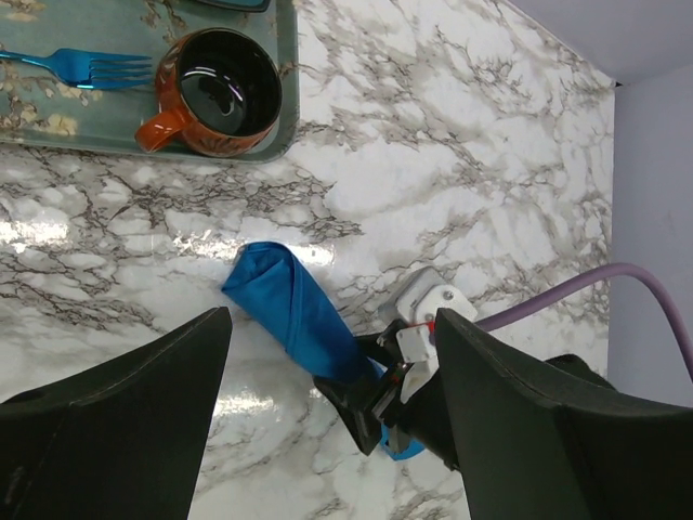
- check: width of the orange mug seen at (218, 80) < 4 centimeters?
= no
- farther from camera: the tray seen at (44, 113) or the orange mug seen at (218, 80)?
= orange mug
